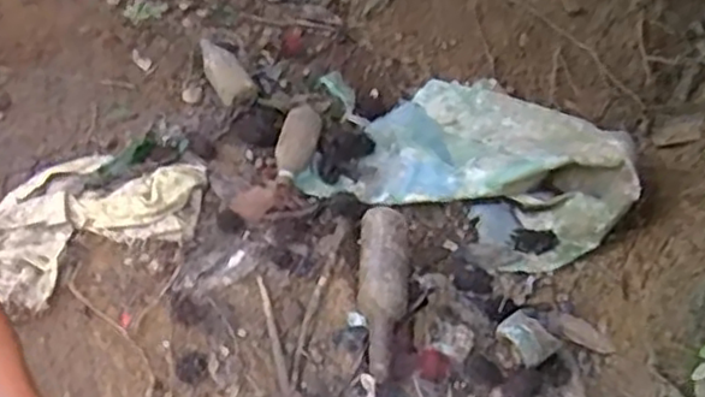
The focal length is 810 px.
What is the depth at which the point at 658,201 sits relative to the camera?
143.4cm

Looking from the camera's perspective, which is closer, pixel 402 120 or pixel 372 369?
pixel 372 369

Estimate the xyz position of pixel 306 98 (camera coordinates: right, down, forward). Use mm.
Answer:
(-89, -194, 1560)

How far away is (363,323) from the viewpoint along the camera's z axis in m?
1.330

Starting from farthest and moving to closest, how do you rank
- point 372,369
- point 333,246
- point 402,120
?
point 402,120, point 333,246, point 372,369

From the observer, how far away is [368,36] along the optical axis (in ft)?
5.752

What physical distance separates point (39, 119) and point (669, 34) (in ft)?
4.033

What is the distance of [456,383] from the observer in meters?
1.293

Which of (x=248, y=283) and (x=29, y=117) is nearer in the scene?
(x=248, y=283)

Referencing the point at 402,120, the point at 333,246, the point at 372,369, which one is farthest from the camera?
the point at 402,120

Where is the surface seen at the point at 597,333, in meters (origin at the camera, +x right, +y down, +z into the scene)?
(0.400, 0.221, 1.322)

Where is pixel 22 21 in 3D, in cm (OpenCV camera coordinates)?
(-70.7, -38.0, 172.9)

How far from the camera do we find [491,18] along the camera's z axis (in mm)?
1761

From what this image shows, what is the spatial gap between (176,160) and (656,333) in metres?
0.869

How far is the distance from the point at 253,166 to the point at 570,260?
0.601 m

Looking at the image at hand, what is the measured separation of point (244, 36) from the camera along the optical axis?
1.730 m

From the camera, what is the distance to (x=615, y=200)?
1399 mm

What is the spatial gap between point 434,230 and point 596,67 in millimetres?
462

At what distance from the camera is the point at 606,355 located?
1.313 m

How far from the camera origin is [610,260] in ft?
4.630

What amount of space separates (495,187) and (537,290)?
0.662ft

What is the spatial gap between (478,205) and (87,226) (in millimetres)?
692
